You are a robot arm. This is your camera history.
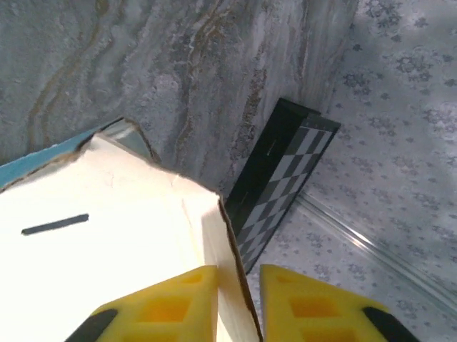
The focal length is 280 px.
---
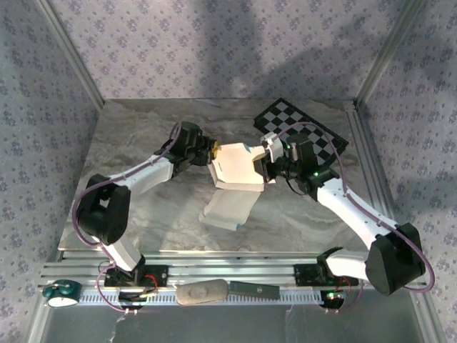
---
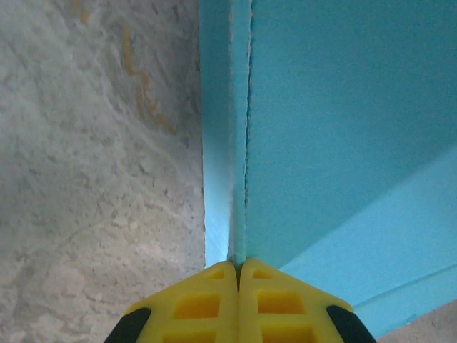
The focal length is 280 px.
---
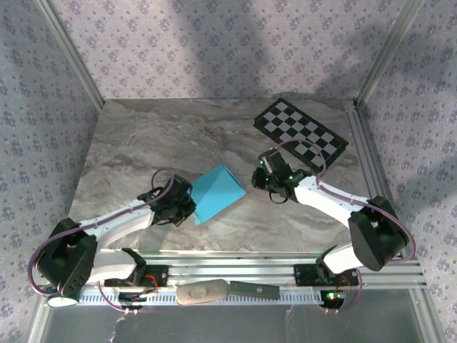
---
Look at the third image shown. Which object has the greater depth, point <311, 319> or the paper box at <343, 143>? paper box at <343, 143>
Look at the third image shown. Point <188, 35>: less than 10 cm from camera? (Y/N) Y
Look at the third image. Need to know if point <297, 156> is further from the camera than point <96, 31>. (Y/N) Y
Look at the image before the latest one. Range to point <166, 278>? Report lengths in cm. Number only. 11
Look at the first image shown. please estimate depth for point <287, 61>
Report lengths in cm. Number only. 31
